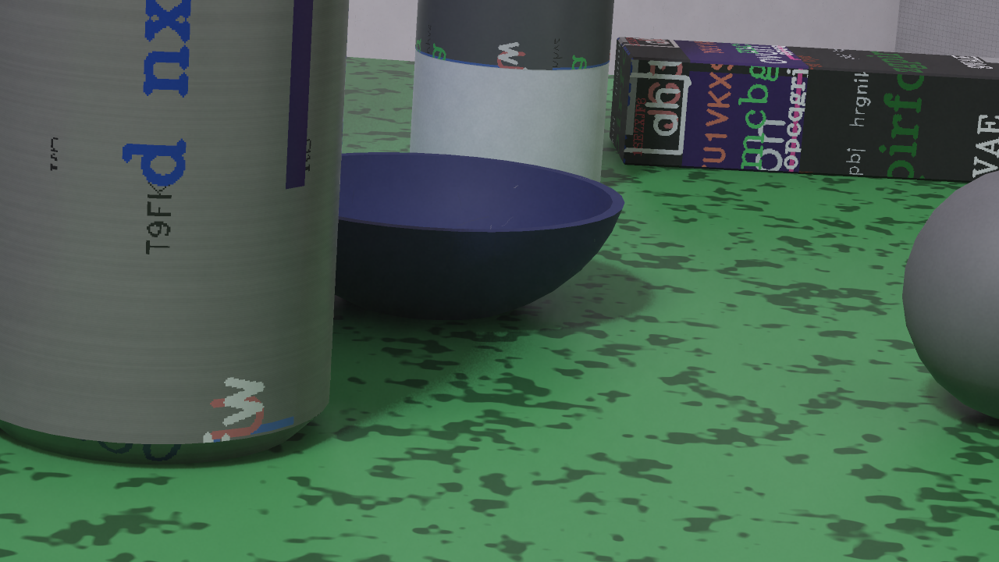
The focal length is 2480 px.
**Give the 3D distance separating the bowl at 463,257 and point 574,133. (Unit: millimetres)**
180

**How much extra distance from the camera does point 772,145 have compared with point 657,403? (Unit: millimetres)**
269

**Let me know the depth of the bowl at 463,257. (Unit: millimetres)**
577

